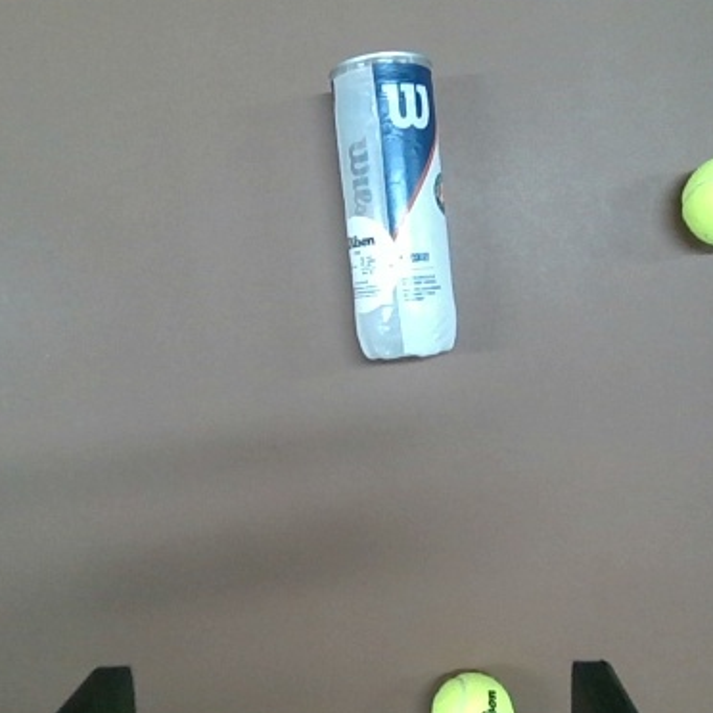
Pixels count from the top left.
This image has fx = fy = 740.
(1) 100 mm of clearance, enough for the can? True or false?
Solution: True
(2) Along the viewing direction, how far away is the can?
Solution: 500 mm.
